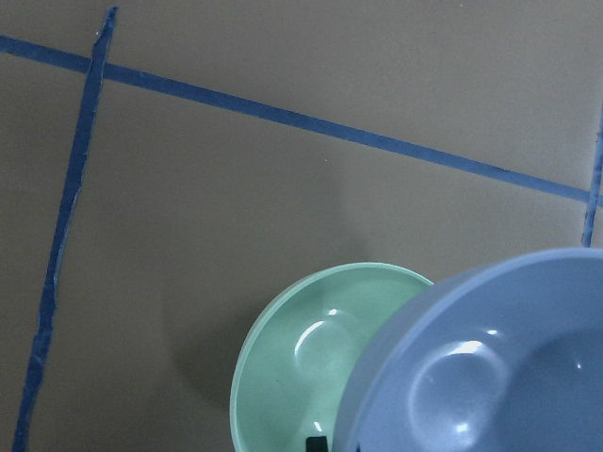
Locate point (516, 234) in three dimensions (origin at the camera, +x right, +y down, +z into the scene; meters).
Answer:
(0.168, 0.005, 0.342)

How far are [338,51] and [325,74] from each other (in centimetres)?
1.9

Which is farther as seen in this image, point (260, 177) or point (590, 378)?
point (260, 177)

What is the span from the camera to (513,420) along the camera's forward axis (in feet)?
0.651

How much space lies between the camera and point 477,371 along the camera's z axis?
7.86 inches

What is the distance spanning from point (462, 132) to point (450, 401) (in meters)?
0.205

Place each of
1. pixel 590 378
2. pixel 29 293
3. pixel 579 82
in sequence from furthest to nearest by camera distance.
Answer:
pixel 579 82, pixel 29 293, pixel 590 378

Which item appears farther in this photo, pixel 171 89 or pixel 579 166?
pixel 579 166

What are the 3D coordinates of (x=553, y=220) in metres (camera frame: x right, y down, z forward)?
(0.203, -0.006, 0.351)

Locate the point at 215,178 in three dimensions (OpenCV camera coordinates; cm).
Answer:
(-5.5, -3.2, 28.1)

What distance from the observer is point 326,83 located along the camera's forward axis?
29.9 centimetres

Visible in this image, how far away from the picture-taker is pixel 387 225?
1.023 feet

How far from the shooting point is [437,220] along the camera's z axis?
0.323m

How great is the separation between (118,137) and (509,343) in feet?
0.793

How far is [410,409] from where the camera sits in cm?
19.3

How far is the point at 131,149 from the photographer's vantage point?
268 millimetres

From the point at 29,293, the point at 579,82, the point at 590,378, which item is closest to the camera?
the point at 590,378

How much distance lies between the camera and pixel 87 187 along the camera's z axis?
0.262 m

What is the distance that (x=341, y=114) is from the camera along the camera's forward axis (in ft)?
0.991

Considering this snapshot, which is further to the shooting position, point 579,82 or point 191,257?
point 579,82

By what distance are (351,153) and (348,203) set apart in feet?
0.116

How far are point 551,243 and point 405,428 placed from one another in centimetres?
23.6

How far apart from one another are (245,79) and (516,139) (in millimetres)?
213
